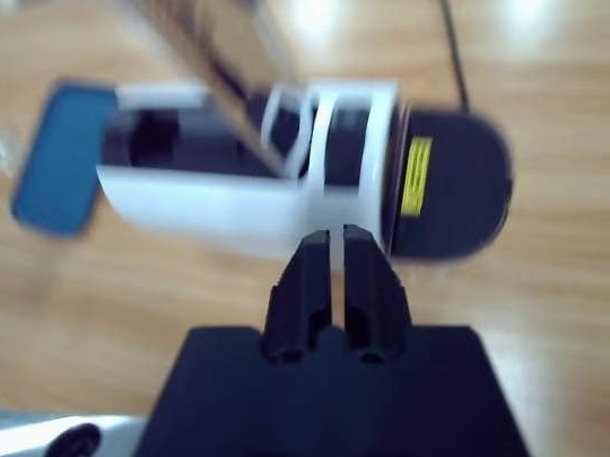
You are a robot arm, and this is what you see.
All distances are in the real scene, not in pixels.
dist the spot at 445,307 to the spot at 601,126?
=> Roughly 25.4 cm.
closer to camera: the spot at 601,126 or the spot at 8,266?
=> The spot at 601,126.
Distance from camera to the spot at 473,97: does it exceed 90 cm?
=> No.
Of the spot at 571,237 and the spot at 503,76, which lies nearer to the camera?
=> The spot at 571,237.
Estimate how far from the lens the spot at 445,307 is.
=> Roughly 34.8 cm.
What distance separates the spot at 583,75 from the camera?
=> Roughly 35.2 cm.
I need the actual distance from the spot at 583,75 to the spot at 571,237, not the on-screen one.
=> Roughly 18.4 cm.
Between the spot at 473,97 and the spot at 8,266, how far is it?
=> Roughly 73.0 cm.
